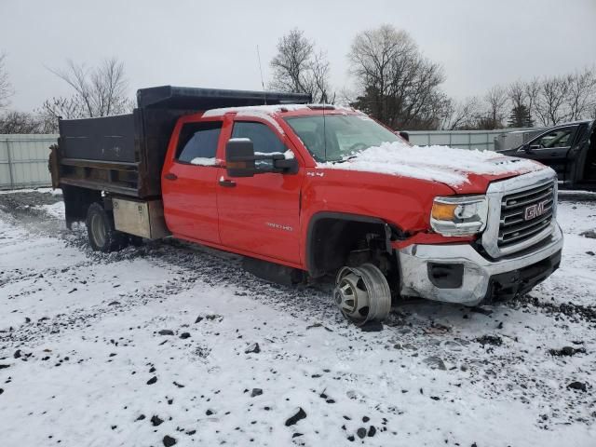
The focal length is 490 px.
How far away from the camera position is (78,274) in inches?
238

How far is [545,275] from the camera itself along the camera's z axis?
393 cm

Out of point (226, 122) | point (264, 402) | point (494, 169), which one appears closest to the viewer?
point (264, 402)

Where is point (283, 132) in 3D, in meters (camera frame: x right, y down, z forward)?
(-0.13, -0.84, 4.51)

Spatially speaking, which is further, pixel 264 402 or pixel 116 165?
pixel 116 165

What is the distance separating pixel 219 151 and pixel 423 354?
2.92 m

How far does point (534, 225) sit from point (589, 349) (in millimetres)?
997

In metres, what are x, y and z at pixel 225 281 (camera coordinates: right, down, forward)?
(-0.81, 0.66, 5.48)

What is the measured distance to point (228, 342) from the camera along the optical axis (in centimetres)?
392

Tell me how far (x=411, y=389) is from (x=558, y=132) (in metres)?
9.56

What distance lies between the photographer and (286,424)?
2.82 m

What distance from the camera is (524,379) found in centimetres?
319

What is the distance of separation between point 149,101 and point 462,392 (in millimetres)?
4652

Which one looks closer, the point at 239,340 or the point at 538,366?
the point at 538,366

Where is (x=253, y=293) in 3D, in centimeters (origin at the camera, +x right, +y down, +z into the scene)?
(-46, 73, 504)

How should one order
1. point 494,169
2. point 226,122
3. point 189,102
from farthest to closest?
point 189,102 → point 226,122 → point 494,169

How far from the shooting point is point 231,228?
197 inches

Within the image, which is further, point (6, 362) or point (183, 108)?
point (183, 108)

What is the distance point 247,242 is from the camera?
4.88m

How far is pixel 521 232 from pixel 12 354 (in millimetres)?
4116

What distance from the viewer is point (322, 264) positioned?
428cm

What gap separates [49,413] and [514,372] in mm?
3024

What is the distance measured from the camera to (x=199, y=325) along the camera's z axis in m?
4.27
